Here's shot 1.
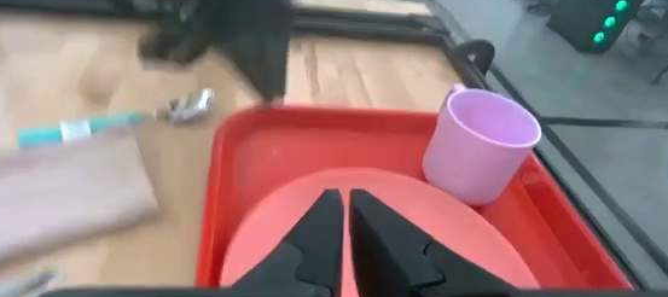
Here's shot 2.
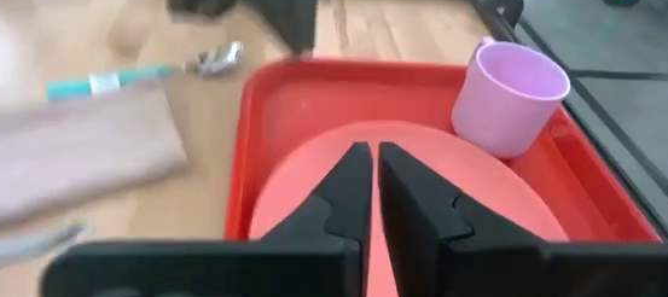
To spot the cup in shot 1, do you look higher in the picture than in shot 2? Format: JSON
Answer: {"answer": "no"}
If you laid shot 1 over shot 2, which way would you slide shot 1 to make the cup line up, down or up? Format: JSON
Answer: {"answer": "up"}
